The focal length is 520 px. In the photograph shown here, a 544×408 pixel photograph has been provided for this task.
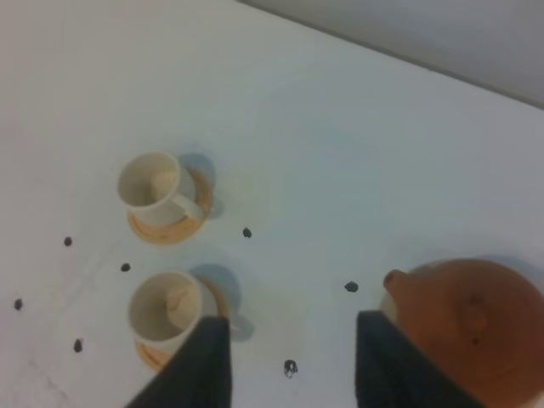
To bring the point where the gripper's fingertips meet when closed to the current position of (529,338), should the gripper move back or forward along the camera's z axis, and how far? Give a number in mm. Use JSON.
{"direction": "forward", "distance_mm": 155}

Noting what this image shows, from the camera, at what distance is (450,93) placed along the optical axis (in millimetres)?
420

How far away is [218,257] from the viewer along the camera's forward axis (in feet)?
1.337

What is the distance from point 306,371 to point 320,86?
0.239m

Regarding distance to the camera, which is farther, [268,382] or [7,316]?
[7,316]

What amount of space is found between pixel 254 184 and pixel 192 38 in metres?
0.182

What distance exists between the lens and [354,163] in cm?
41.4

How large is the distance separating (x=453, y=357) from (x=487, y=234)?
12.1cm

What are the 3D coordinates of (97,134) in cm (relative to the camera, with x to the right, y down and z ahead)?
(-16.6, -6.6, 48.8)

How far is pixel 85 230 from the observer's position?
446mm

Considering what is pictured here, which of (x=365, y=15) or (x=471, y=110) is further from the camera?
(x=365, y=15)

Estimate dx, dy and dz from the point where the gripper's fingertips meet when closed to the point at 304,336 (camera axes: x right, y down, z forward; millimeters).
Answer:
(19, 63, 246)

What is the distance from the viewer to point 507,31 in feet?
1.312

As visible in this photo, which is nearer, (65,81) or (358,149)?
(358,149)

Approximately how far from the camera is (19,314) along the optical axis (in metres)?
0.426

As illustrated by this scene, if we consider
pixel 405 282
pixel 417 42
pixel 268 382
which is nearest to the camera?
pixel 405 282

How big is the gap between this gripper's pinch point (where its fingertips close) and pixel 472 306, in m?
0.198

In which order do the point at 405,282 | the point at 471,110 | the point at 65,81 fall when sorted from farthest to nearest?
the point at 65,81
the point at 471,110
the point at 405,282

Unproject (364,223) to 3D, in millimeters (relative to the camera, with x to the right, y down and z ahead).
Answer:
(68, 14, 392)

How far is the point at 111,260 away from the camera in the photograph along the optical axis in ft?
1.403

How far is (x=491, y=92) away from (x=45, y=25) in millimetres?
462

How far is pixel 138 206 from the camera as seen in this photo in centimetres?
39.1

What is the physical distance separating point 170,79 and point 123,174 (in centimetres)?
13.2

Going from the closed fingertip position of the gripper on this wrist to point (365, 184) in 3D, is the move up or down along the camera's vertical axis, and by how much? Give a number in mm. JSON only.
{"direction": "up", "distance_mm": 46}

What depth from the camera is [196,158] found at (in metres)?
0.452

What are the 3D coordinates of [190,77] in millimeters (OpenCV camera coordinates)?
(-79, -121, 493)

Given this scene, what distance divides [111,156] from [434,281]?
0.308 meters
